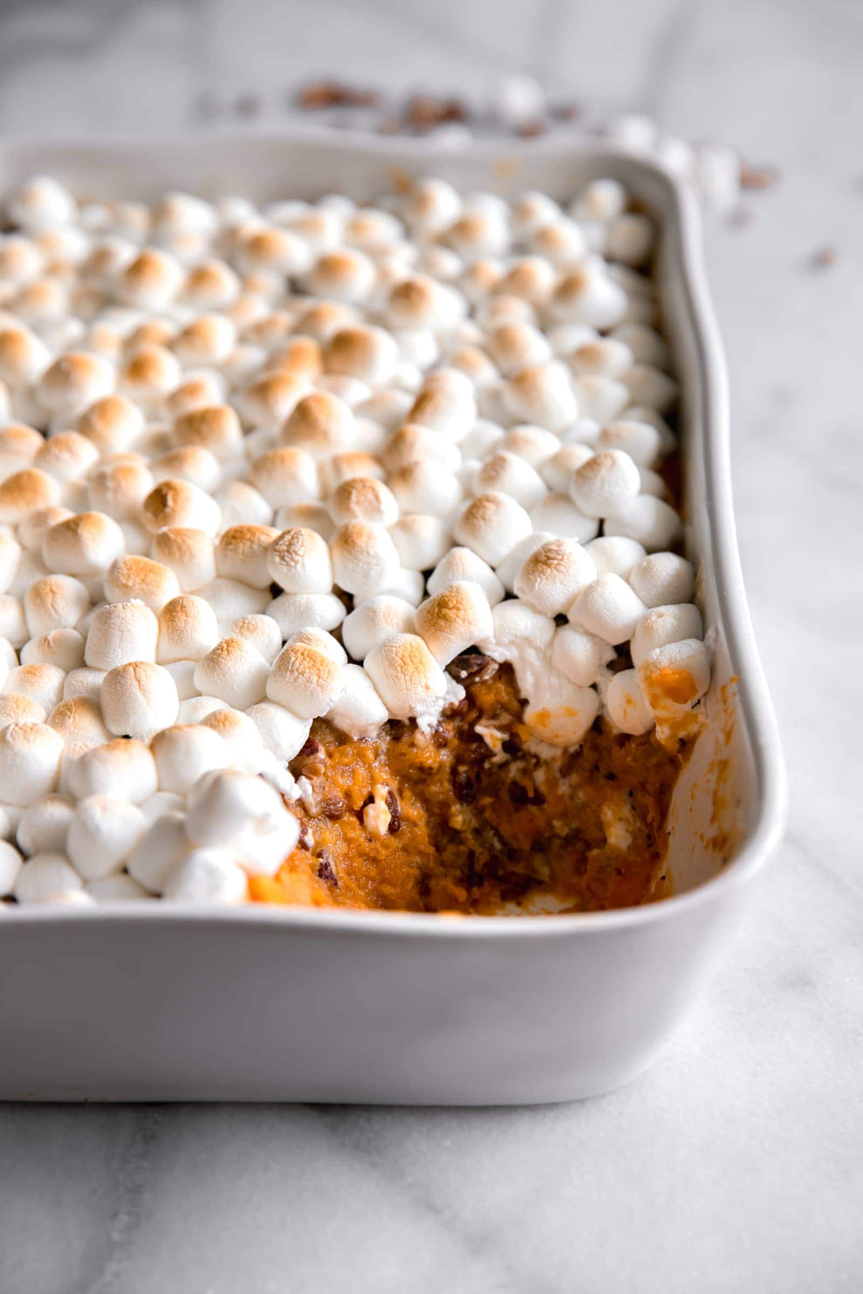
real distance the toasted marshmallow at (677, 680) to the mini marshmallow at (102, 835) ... 97 mm.
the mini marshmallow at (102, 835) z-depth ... 306 mm.
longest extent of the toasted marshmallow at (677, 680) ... 17 mm.
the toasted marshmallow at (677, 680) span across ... 11 mm.
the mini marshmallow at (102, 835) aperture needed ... 13 mm.
